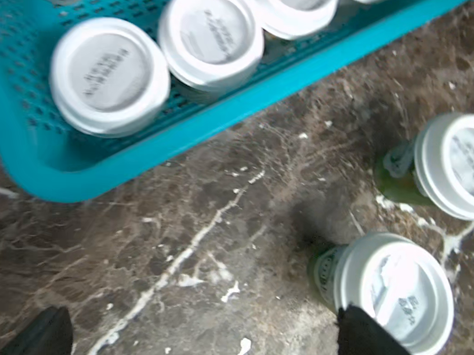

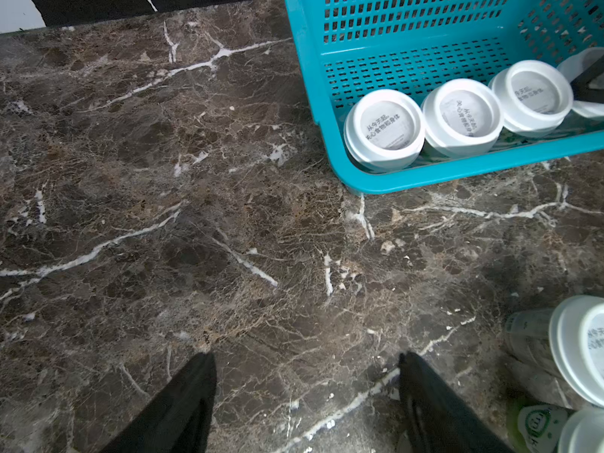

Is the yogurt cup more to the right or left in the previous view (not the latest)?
Left.
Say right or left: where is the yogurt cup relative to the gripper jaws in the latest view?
Right.
